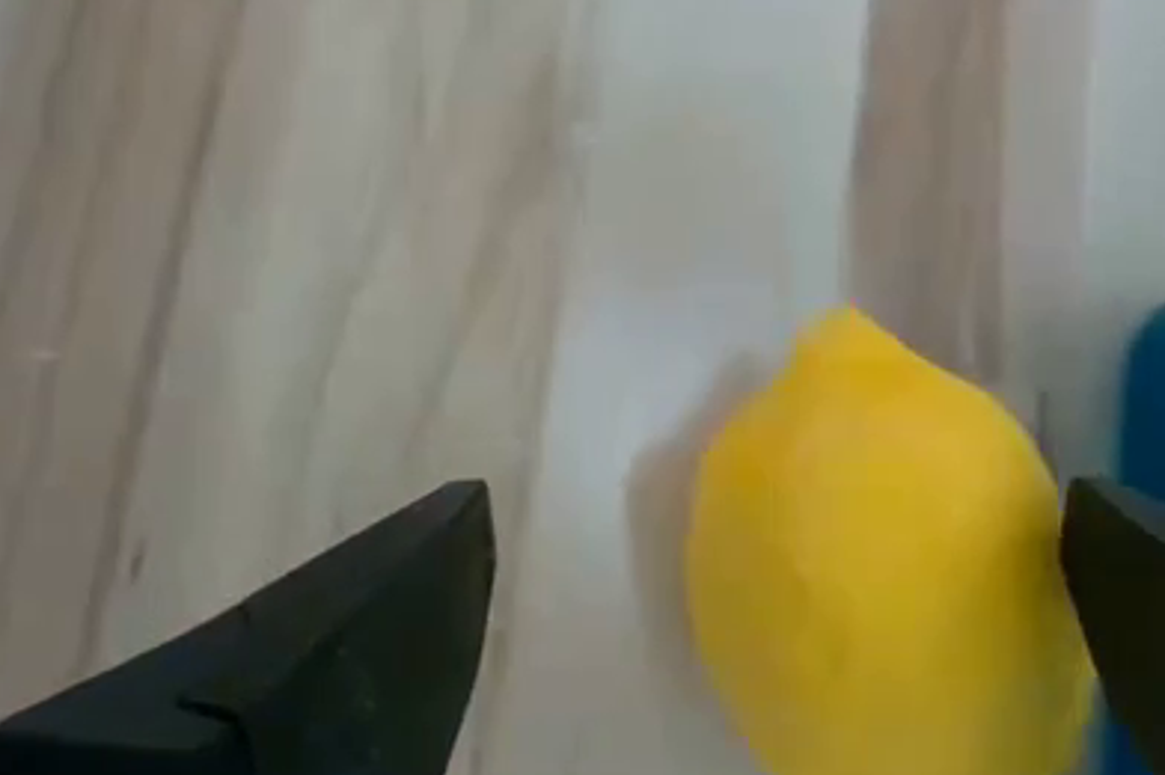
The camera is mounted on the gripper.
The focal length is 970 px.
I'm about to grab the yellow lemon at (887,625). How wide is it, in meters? Around 0.059 m.
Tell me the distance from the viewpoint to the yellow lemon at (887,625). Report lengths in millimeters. Around 108 mm.
